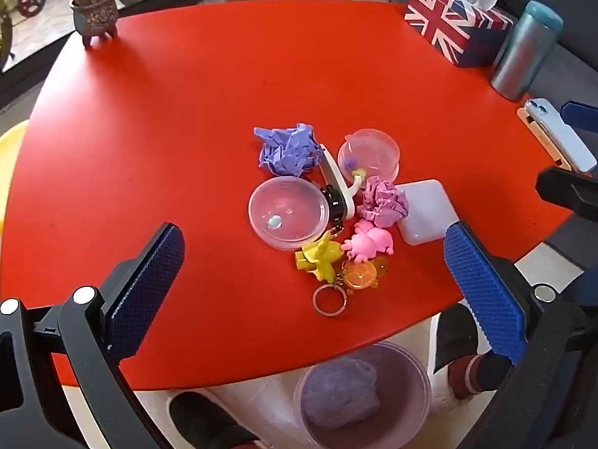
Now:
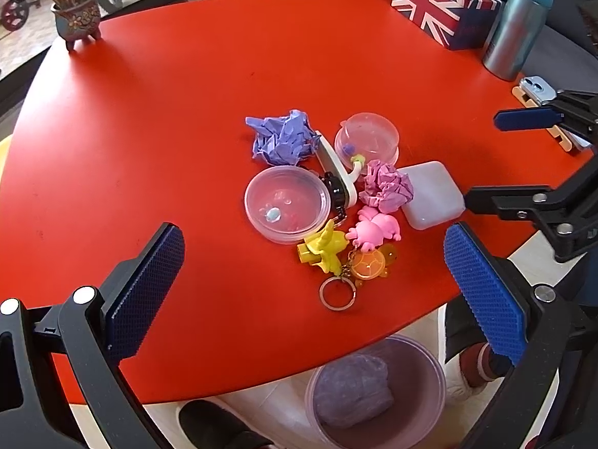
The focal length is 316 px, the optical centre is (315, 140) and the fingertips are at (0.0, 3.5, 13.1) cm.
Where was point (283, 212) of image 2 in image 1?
[284, 220]
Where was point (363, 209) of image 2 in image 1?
[360, 222]
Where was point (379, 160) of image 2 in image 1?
[378, 176]
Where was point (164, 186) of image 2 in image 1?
[173, 186]
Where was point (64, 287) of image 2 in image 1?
[71, 282]
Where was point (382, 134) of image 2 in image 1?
[384, 150]
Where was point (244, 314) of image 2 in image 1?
[241, 313]
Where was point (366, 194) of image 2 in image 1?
[363, 208]
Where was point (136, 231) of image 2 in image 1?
[143, 228]
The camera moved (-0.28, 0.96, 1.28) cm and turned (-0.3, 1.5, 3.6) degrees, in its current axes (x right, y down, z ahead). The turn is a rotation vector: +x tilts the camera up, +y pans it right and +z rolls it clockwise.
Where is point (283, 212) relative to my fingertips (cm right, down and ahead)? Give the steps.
Match in image 1: (284, 220)
Lens distortion: small
Corrected for the turn = (284, 220) rotated by (0.3, -1.5, -3.6) degrees = (281, 221)
Disparity in y = 221 - 212 = 9 px, too small to triangulate
Depth: about 23.3 cm
Right of the camera = (x - centre x) * depth / focal length = (283 - 315) * 23.3 / 316 = -2.4 cm
Down from the camera = (y - centre y) * depth / focal length = (212 - 140) * 23.3 / 316 = 5.3 cm
Offset = (right, down, depth) - fingertips = (-2.4, 5.3, 23.3) - (0.0, 3.5, 13.1) = (-2.4, 1.8, 10.2) cm
Would closing now pinch that exact spot? no
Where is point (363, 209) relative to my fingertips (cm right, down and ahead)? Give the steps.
Match in image 1: (360, 222)
Lens distortion: small
Corrected for the turn = (360, 222) rotated by (0.3, -1.5, -3.6) degrees = (357, 217)
Disparity in y = 217 - 209 = 8 px, too small to triangulate
Depth: about 23.6 cm
Right of the camera: about 3.7 cm
Down from the camera: about 5.3 cm
Offset = (right, down, depth) - fingertips = (3.7, 5.3, 23.6) - (0.0, 3.5, 13.1) = (3.7, 1.8, 10.5) cm
Would closing now pinch that exact spot? no
